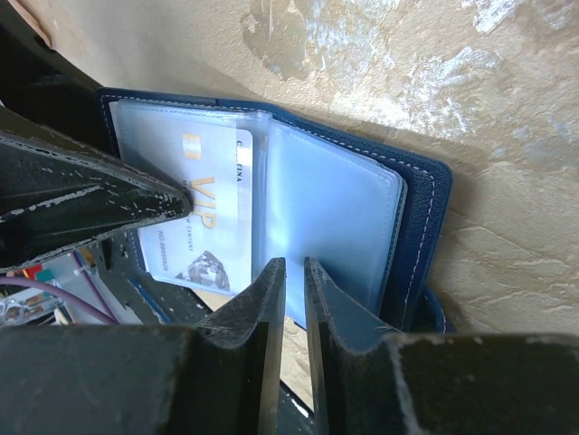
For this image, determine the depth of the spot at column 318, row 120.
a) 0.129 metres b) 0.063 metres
a) 0.129 metres
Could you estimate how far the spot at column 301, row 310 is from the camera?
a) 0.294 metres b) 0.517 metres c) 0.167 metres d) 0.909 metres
c) 0.167 metres
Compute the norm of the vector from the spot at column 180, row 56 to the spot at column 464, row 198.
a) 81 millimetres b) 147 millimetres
b) 147 millimetres
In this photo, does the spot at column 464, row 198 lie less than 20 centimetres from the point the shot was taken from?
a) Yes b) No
a) Yes
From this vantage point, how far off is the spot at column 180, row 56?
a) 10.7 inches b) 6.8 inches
b) 6.8 inches
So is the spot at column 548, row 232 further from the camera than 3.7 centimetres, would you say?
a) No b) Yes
b) Yes
